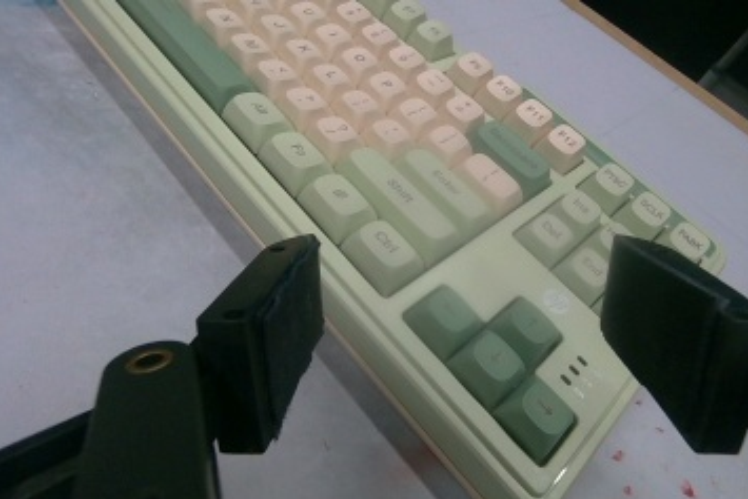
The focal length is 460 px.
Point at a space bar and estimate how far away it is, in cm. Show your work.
Location: (218, 78)
Edges: (168, 59), (202, 30)
Span in pixels = sqrt((202 - 168)**2 + (59 - 30)**2) = 45 px
Real span ~ 1.8 cm
Depth = focal length * real span / span in pixels = 460 * 1.8 / 45 = 18.4 cm
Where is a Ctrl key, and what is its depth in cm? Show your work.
Location: (376, 247)
Edges: (360, 229), (405, 282)
Span in pixels = sqrt((405 - 360)**2 + (282 - 229)**2) = 70 px
Real span ~ 2.2 cm
Depth = focal length * real span / span in pixels = 460 * 2.2 / 70 = 14.5 cm
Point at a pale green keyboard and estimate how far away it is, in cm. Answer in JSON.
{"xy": [367, 142], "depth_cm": 17.6}
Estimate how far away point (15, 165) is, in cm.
15.2
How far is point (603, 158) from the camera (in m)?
0.214
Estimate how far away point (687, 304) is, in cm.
7.5
